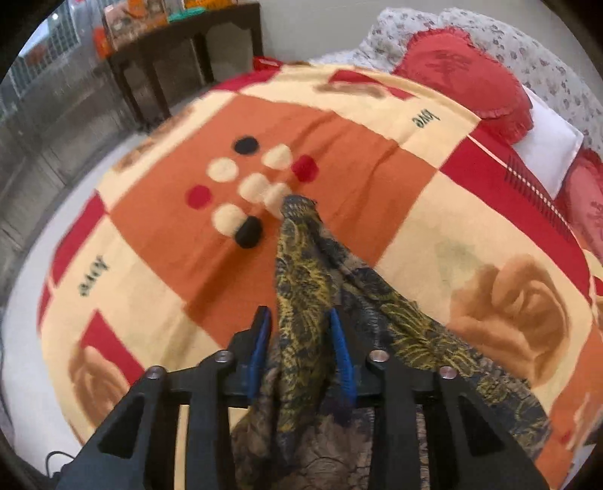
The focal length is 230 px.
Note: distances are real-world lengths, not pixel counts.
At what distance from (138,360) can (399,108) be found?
402mm

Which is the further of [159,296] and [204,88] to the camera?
[204,88]

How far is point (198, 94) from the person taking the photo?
160.3 centimetres

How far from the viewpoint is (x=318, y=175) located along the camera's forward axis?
21.5 centimetres

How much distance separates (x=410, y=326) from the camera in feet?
0.51

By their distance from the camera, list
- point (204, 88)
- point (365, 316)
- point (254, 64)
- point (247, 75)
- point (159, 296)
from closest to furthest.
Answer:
1. point (365, 316)
2. point (159, 296)
3. point (247, 75)
4. point (254, 64)
5. point (204, 88)

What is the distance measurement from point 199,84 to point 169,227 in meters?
2.38

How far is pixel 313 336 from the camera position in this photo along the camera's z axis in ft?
0.34

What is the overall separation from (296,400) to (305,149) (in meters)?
0.22

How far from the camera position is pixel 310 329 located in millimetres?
104

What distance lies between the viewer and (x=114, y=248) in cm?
20.4

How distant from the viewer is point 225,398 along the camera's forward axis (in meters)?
0.06

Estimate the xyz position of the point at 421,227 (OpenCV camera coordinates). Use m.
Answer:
(0.103, -0.023, 0.182)

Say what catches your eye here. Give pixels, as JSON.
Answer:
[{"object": "dark wooden side table", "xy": [199, 52]}, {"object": "grey floor", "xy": [45, 181]}, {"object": "white pillow", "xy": [546, 150]}]

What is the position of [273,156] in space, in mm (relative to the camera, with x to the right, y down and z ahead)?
(-30, -102, 228)

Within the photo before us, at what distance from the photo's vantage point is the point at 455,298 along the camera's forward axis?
16.3 centimetres

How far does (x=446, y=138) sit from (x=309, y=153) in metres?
0.17

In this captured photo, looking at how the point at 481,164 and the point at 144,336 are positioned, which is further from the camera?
the point at 481,164
